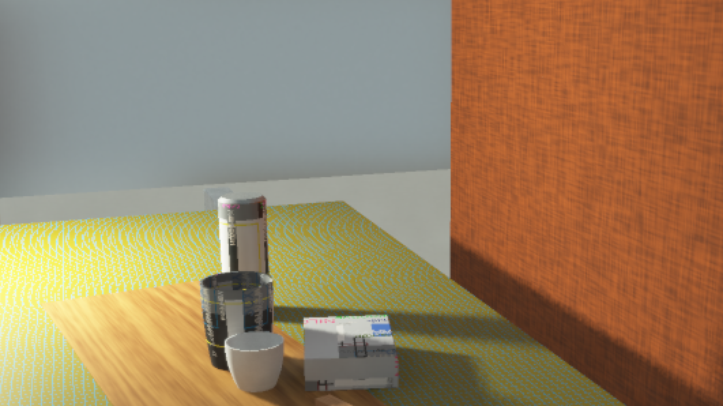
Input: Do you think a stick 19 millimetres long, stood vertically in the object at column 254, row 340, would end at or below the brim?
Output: yes
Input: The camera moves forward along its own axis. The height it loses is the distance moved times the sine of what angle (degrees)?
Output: 11°
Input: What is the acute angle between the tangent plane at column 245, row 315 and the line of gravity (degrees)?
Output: 3°
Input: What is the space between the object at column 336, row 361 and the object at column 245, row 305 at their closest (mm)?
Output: 31 millimetres
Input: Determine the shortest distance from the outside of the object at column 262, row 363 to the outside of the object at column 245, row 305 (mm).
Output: 8 millimetres
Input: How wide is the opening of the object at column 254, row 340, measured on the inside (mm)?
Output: 51 millimetres
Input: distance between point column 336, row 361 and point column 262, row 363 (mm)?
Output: 67 millimetres
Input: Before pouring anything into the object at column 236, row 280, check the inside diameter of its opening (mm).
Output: 66 millimetres
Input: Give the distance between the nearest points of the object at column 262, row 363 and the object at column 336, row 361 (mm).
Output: 19 millimetres
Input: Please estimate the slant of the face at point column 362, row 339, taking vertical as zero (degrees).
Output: 90°
